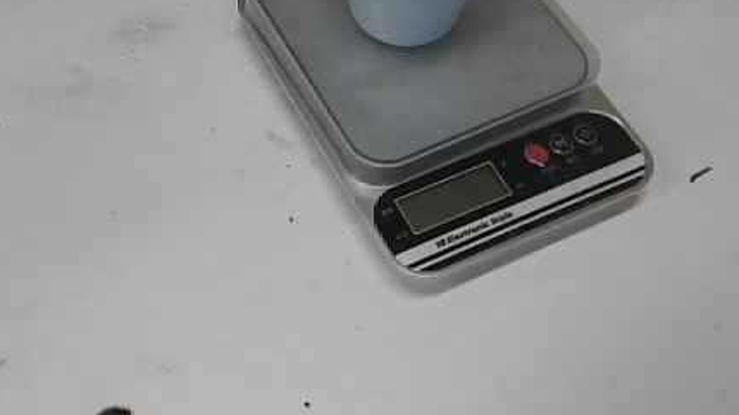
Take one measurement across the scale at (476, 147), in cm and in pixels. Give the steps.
Physical span ≈ 14.6 cm
Edges: (326, 153), (562, 12)
Apparent span = sqrt((562 - 326)^2 + (153 - 12)^2) = 275 px
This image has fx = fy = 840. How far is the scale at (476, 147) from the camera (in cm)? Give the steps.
Depth = focal length * physical span / apparent span = 840 * 14.6 / 275 = 44.6 cm
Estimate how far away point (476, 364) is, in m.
0.385
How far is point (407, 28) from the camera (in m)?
0.404
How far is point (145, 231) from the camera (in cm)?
41.1
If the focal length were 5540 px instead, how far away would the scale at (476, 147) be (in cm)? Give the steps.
Depth = focal length * physical span / apparent span = 5540 * 14.6 / 275 = 294.1 cm
